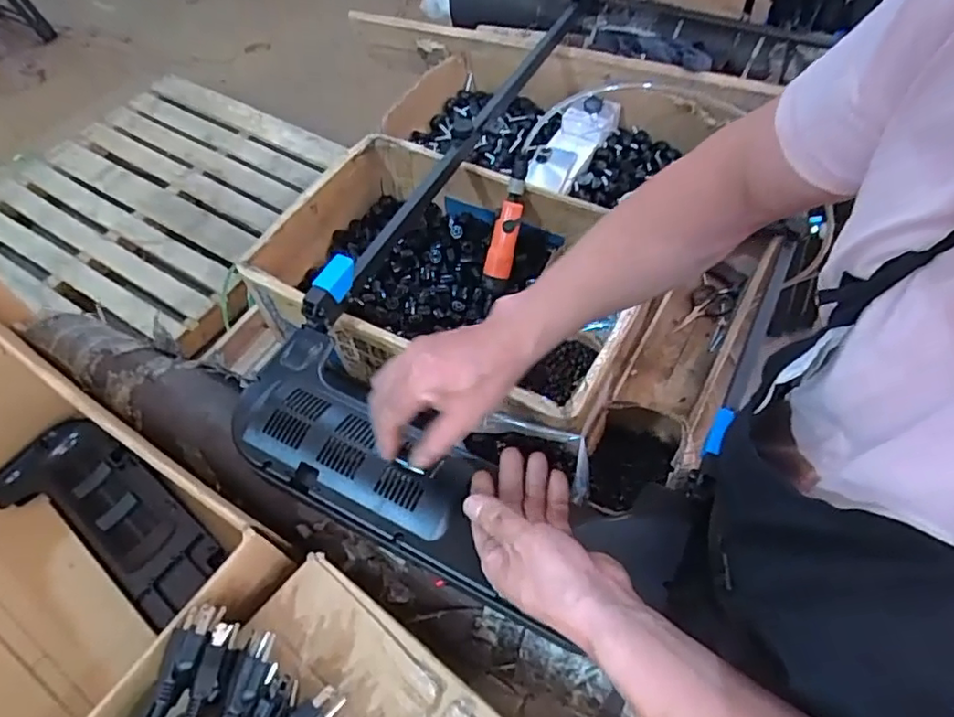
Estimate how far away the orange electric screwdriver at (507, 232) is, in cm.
89.5
